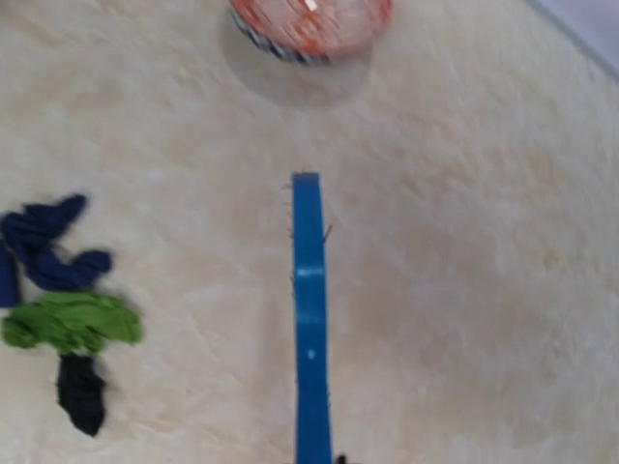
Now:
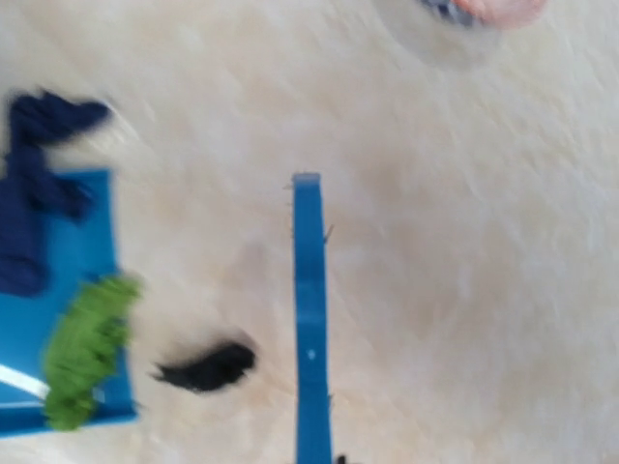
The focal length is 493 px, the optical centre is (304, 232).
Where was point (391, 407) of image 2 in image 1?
[267, 443]
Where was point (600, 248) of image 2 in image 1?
[511, 267]
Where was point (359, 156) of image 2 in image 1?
[213, 199]
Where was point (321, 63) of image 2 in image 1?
[173, 120]
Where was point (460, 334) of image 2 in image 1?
[341, 366]
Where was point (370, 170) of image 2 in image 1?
[225, 212]
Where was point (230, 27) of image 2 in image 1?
[88, 99]
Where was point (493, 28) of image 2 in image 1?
[356, 62]
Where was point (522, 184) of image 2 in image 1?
[403, 209]
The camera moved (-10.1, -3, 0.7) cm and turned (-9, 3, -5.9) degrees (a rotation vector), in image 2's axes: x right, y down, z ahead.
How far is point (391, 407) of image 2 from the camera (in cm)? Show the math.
Same point in image 1: (267, 443)
Lens distortion: too large to triangulate
Depth by eye: about 29.0 cm
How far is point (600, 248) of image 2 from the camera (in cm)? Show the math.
Same point in image 1: (511, 267)
Lens distortion: too large to triangulate
Depth by eye: about 37.0 cm
